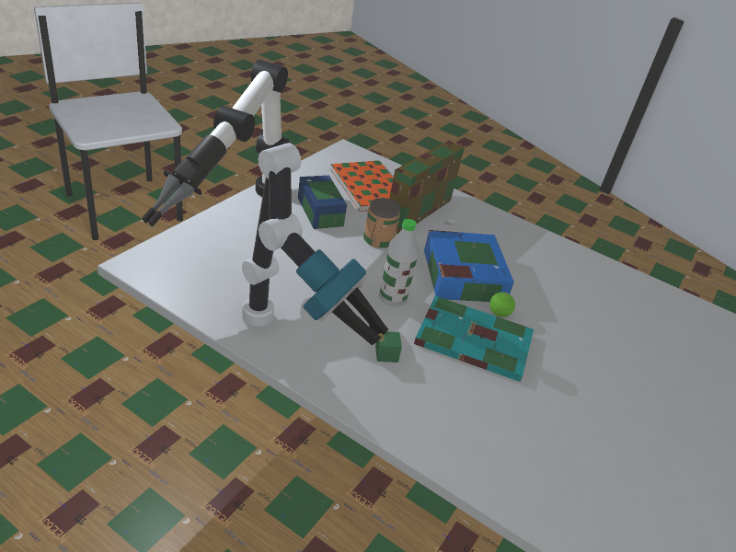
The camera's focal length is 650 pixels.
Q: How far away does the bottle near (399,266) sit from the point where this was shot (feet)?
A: 4.9 feet
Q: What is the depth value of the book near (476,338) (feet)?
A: 4.9 feet
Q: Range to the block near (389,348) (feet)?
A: 4.6 feet
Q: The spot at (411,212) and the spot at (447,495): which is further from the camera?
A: The spot at (411,212)
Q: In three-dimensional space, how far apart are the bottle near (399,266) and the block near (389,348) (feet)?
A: 0.7 feet
